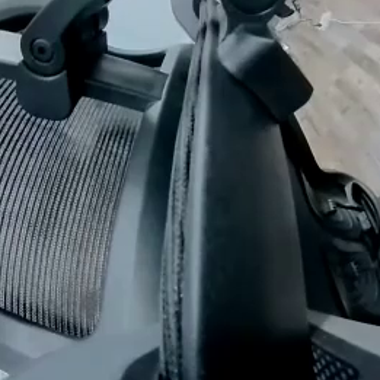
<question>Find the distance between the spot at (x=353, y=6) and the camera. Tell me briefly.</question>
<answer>Somewhere near 113.0 cm.</answer>
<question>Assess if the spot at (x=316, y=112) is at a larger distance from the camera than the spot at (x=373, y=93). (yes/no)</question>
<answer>yes</answer>
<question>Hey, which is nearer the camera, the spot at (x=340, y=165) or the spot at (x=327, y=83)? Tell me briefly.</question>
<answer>The spot at (x=340, y=165) sits closer.</answer>
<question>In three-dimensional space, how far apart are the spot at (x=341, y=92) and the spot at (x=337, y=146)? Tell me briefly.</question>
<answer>Close to 38.5 cm.</answer>
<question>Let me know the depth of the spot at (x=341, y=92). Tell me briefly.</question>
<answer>Roughly 107.7 cm.</answer>
